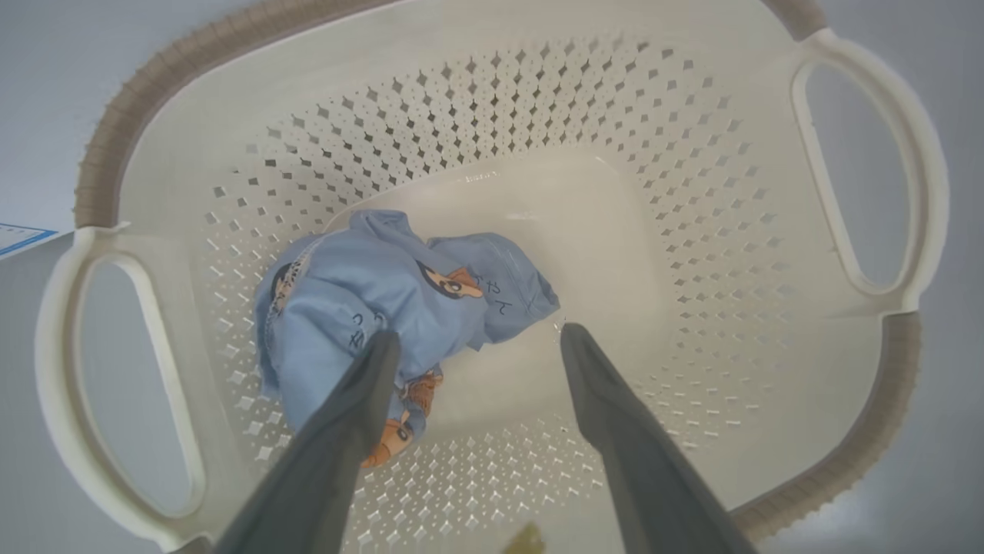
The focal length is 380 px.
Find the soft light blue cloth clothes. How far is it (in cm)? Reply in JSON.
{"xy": [369, 292], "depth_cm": 17.6}
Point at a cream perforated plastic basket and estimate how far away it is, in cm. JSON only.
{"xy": [691, 231], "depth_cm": 24.3}
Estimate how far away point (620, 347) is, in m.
0.281
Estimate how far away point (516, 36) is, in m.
0.175
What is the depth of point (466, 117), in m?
0.221
